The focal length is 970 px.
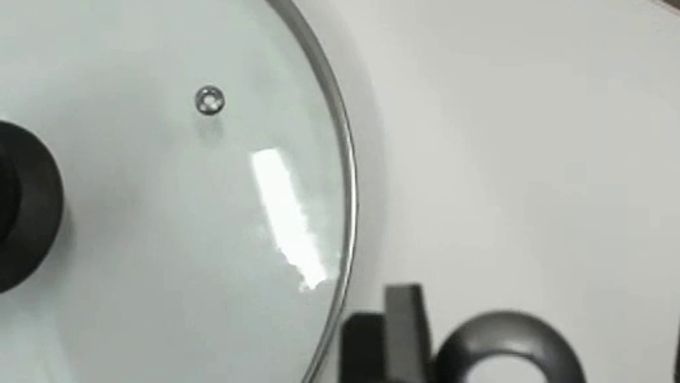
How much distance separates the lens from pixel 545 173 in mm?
321

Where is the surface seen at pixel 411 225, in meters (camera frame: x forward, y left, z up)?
(0.328, -0.024, -0.012)

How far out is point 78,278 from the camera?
1.148 feet

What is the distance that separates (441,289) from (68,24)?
17.6 cm

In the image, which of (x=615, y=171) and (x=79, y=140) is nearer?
(x=615, y=171)

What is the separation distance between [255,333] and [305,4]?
120mm

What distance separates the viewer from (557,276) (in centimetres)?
31.2

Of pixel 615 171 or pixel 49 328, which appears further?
pixel 49 328

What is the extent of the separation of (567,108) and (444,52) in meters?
0.05

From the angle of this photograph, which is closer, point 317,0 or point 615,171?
point 615,171

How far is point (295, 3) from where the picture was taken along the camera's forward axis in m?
0.36

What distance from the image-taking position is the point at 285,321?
32.7 centimetres

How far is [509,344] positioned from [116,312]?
0.22 meters

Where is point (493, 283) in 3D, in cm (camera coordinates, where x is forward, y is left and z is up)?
(31.7, -5.1, -3.0)

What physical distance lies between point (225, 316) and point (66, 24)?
0.429ft

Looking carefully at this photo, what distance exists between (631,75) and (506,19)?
4.7 centimetres

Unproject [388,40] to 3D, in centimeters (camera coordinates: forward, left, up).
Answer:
(34.5, -1.7, 5.3)

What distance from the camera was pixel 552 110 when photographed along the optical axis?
0.33 metres

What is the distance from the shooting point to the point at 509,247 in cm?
31.8

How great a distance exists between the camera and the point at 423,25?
1.127 feet

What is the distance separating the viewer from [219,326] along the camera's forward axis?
0.33 metres
